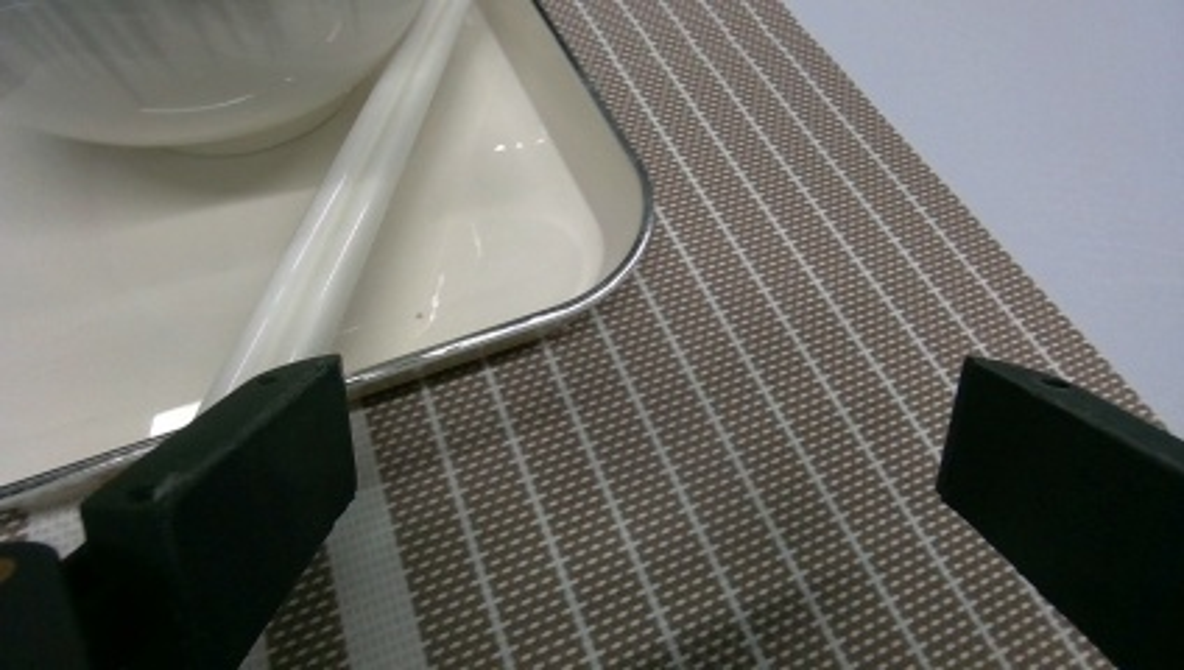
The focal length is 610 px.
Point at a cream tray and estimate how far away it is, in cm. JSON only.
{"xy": [559, 221], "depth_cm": 14.1}
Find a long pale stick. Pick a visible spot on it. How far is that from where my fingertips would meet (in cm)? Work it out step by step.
Where the fingertips would meet: pixel (643, 375), depth ≈ 11.4 cm
Long pale stick: pixel (347, 238), depth ≈ 12.0 cm
Forward = object depth - fingertip depth = 12.0 - 11.4 = 0.6 cm
Right of the fingertips ≈ -5.8 cm
Down from the fingertips ≈ -2.7 cm
Straight-line distance = √(forward² + right² + down²) = √(0.6² + (-5.8)² + (-2.7)²) = 6.4 cm
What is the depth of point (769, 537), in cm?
11.0
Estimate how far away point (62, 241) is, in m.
0.130
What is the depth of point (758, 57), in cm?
18.0
